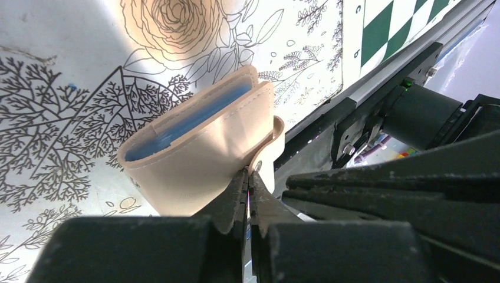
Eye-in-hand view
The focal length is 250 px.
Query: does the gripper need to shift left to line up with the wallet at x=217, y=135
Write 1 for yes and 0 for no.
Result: 1
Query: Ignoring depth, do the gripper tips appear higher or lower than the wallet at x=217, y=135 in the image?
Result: lower
